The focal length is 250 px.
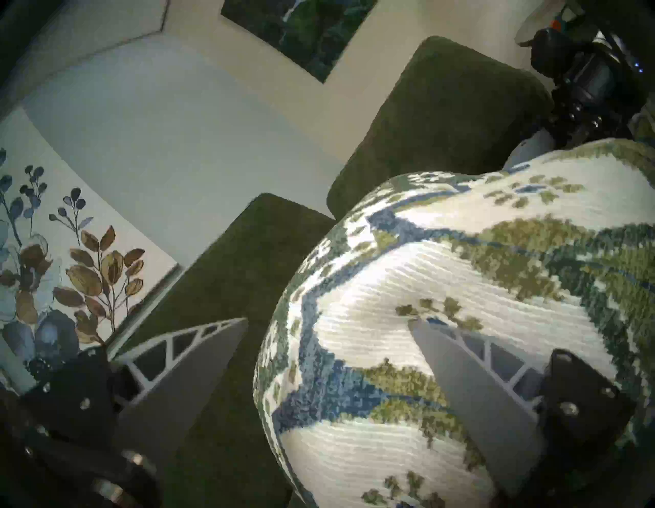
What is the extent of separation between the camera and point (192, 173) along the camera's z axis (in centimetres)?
106.5

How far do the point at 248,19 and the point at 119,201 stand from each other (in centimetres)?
126.3

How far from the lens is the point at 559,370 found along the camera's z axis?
5.0 cm

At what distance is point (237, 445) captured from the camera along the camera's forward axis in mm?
375

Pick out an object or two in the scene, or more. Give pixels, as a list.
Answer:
- cushion (444,283)

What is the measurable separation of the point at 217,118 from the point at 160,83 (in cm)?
39.4

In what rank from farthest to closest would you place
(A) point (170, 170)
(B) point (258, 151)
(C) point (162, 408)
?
(B) point (258, 151), (A) point (170, 170), (C) point (162, 408)

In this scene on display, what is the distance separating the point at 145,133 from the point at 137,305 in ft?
2.641

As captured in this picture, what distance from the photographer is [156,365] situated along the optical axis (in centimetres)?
6.9

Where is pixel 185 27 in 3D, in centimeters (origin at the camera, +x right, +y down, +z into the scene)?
(-94.6, -152.7, 130.7)

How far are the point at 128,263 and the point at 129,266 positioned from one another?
0.010 metres

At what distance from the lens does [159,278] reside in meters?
0.814

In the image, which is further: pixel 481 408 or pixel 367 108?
pixel 367 108

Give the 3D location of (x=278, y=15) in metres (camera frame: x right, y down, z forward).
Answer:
(-0.268, -1.324, 1.145)

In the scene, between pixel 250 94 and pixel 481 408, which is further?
pixel 250 94

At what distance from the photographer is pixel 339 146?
158.7cm

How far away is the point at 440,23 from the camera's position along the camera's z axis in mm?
944

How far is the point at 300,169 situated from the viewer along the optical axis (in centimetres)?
143.9
